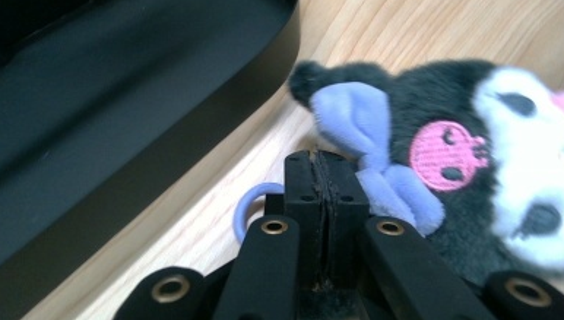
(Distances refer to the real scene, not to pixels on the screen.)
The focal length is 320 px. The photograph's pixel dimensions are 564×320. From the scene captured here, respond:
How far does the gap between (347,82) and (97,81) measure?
5.59 inches

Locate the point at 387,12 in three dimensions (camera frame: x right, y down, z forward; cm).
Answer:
(6.3, -8.7, 18.7)

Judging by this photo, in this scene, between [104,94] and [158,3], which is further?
[158,3]

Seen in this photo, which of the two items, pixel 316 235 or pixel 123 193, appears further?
pixel 123 193

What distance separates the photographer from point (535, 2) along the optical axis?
181 millimetres

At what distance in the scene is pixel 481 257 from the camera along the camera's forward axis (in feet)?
0.233

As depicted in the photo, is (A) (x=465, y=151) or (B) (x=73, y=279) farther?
(B) (x=73, y=279)

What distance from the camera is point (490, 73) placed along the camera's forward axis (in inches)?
3.66

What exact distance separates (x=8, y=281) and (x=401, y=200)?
0.121 meters

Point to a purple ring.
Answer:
(253, 203)

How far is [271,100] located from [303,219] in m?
0.093

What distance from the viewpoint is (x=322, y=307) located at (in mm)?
88

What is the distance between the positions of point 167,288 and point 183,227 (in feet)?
0.236

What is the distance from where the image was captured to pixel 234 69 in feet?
0.554

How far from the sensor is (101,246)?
0.123 metres

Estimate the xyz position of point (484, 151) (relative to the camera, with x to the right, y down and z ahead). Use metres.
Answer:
(0.055, -0.002, 0.086)

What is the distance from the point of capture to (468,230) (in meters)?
0.075

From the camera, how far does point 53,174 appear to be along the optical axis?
0.141m
